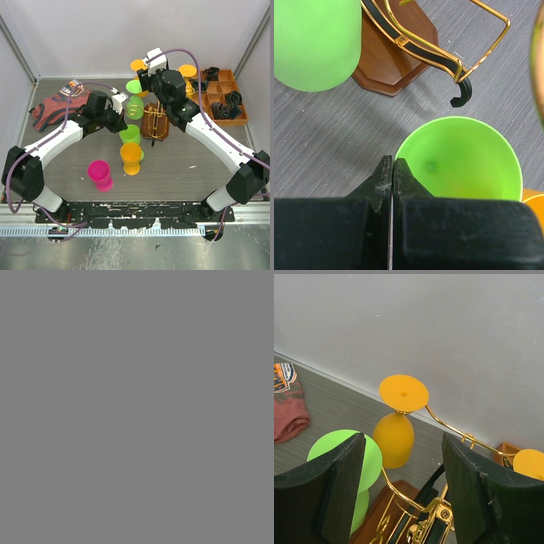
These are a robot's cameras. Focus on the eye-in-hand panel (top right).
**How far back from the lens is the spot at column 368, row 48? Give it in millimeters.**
281mm or so.

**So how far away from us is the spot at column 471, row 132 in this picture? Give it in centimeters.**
Its depth is about 15.8cm.

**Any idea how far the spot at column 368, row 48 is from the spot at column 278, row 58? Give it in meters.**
About 0.167m.

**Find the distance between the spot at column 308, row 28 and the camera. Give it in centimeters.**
Somewhere near 11.3cm.

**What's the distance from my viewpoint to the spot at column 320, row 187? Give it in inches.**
About 10.6in.

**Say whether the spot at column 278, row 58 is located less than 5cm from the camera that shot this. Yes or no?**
no

